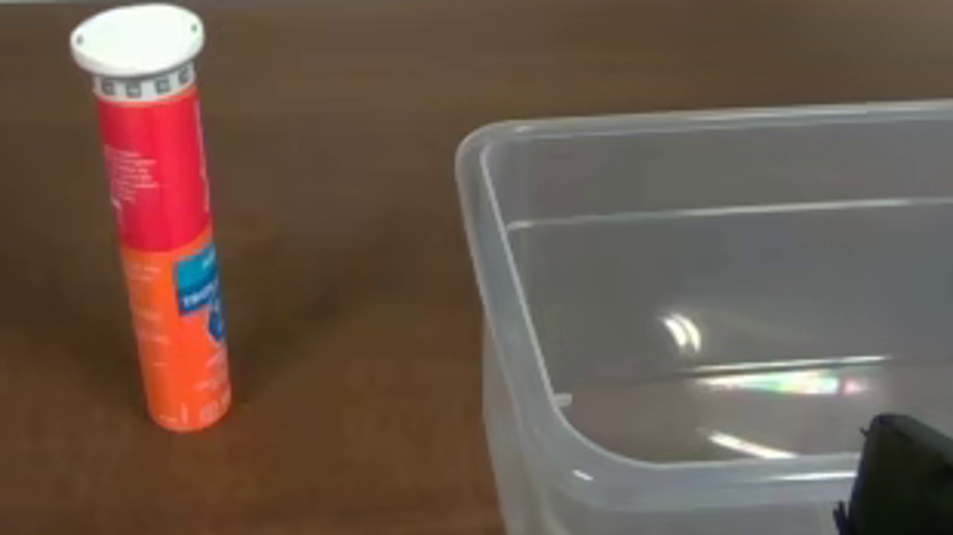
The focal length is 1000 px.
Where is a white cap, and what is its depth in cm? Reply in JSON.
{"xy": [133, 41], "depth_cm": 26.2}
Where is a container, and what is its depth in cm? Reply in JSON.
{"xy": [767, 275], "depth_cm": 32.3}
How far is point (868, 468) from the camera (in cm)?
9.3
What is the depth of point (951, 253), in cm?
32.3
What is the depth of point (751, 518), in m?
0.191
